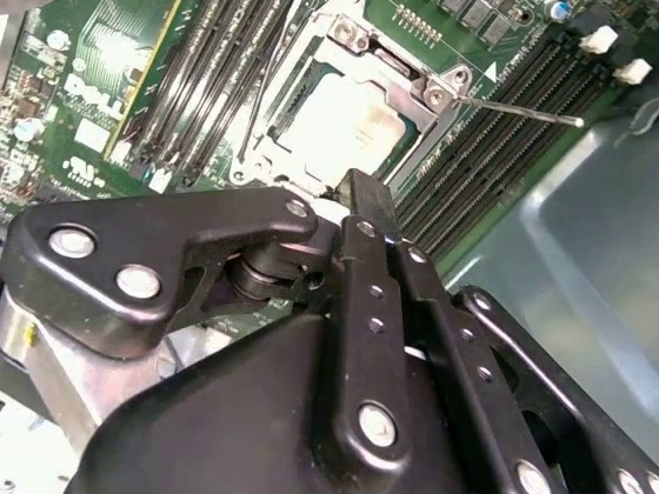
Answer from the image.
Query: Need depth of the surface at 338,281 from the camera.
Result: 9.6 centimeters
Query: More than 30 centimeters between the camera and the surface at 444,158? (Y/N)
Result: N
Query: I want to know how far the surface at 572,347 is from the camera.
Result: 16.4 centimeters
